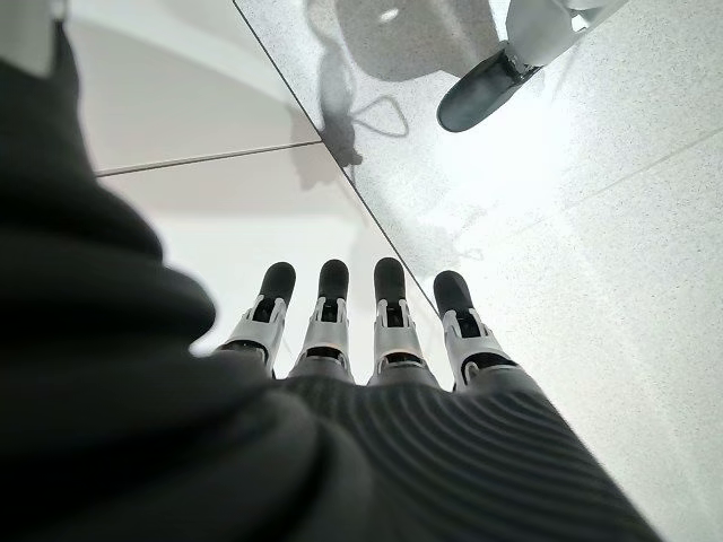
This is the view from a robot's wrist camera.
**Question:** What's the camera depth reading for the light floor at 588,226, in centimeters? A rough figure will do. Answer in JSON.
**Answer:** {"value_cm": 51}

**Question:** Please tell me the depth of the spot at 712,202 as seen from the camera. Use centimeters. A rough figure will do. Answer in JSON.
**Answer:** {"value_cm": 45}

**Question:** how far between the spot at 268,131 and the light floor at 588,226
Use centimeters. A rough figure will do. Answer in JSON.
**Answer:** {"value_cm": 49}

